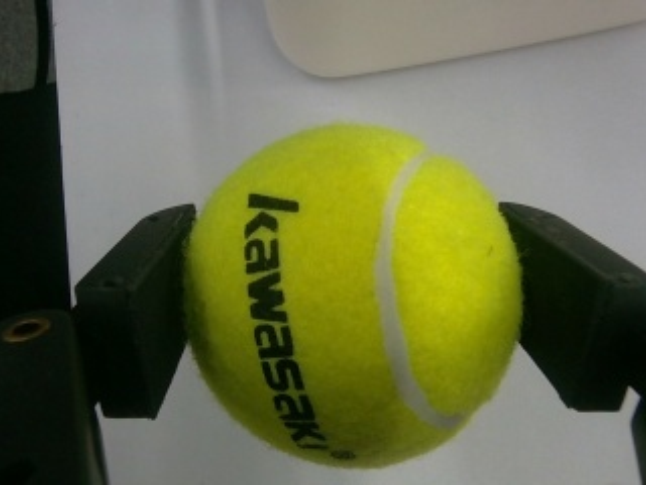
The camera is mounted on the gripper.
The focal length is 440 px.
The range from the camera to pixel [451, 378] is 7.3 cm.
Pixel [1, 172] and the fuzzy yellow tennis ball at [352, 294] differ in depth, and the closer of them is the fuzzy yellow tennis ball at [352, 294].
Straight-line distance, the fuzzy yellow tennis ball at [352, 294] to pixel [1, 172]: 38.5 cm.
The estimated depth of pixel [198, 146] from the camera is 24.5 cm.
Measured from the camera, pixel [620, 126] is 24.5 cm away.
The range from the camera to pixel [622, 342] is 7.4 cm.
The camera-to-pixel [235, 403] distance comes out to 8.1 cm.
